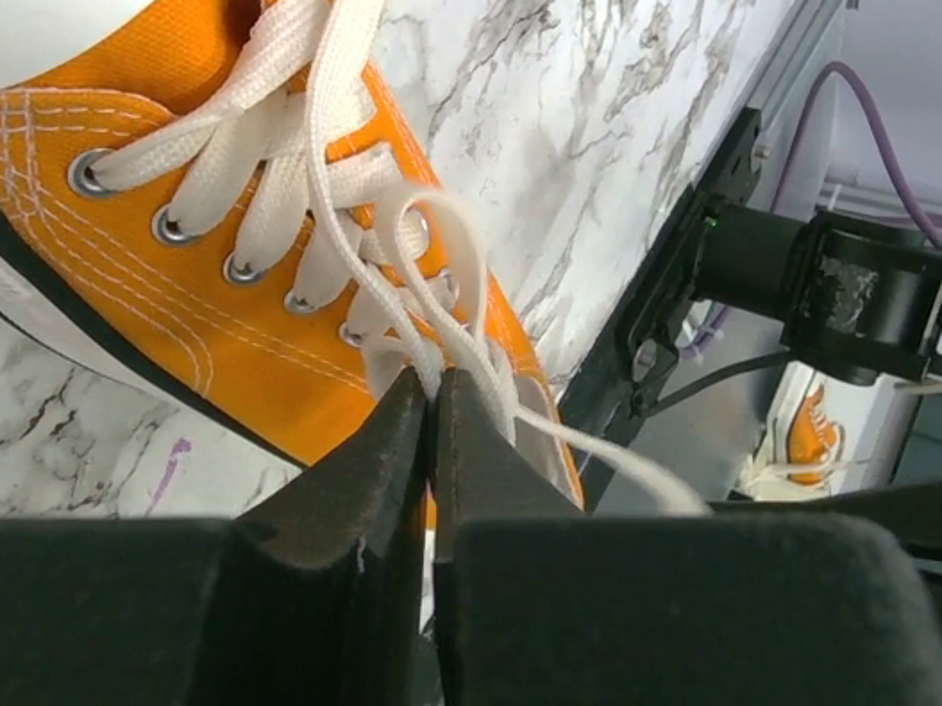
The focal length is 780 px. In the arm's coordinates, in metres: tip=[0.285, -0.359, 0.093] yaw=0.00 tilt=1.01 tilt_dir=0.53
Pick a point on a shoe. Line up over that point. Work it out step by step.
Shoe: at (68, 43)
Where the gripper would land: (314, 336)
Gap right in the image ≈ -0.042 m
Gap up in the image ≈ 0.065 m
Image right, in the arm's axes = (cos(yaw), sin(yaw)) = (cos(0.00), sin(0.00)) = (1.000, 0.000)
Image up, in the arm's axes = (-sin(yaw), cos(yaw)) = (0.000, 1.000)
Move = gap right · image right + gap up · image up = -0.042 · (1.000, 0.000) + 0.065 · (0.000, 1.000) = (-0.042, 0.065) m
Target = tip + move = (0.285, -0.359) + (-0.042, 0.065) = (0.243, -0.294) m
Length of the move = √((-0.042)² + 0.065²) = 0.077 m
Already lined up (within 0.02 m)? 0.077 ≥ 0.02, so no
